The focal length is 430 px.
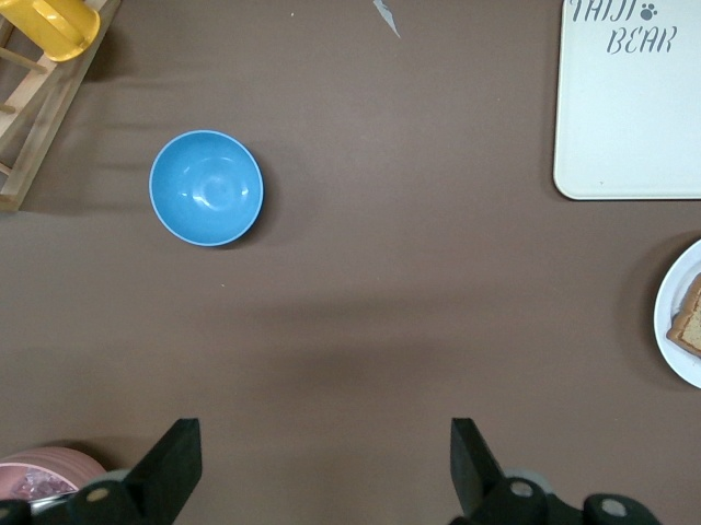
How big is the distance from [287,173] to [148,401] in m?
0.365

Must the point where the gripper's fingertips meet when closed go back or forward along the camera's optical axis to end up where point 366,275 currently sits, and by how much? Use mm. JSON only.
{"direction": "forward", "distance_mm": 390}

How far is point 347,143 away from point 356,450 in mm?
412

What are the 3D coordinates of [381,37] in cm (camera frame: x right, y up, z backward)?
(3.4, 28.1, -51.6)

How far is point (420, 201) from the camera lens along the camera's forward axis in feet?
1.776

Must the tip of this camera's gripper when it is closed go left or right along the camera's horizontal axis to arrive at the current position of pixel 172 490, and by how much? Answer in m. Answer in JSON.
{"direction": "left", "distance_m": 0.044}

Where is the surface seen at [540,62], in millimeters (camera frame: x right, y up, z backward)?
(230, 253, -519)

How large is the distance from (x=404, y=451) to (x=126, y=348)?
1.327 ft

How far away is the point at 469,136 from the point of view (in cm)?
53.1

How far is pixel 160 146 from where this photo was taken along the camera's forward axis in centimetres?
53.4

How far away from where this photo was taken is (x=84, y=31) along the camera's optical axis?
449 mm

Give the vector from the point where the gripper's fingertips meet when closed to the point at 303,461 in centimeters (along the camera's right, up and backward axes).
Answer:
(-5.9, -20.8, -42.4)

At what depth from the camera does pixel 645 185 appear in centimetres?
53.7

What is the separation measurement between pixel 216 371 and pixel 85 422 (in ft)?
0.659

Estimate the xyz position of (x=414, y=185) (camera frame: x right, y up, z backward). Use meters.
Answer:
(0.077, 0.104, -0.539)

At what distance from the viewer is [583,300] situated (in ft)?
1.826

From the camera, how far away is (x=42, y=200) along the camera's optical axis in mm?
544

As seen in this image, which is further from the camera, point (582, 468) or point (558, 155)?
point (582, 468)

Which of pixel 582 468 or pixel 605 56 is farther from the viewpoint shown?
pixel 582 468

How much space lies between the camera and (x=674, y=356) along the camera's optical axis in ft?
1.788

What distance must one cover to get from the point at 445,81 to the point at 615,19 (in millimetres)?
217

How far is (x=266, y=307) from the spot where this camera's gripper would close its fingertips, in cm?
41.0

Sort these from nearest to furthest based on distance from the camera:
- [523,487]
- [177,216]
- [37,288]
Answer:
[523,487] → [177,216] → [37,288]

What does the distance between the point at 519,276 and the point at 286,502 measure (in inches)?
17.73

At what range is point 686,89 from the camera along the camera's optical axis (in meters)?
0.522

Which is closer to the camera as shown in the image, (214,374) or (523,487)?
(523,487)

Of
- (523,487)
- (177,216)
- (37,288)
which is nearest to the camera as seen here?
(523,487)
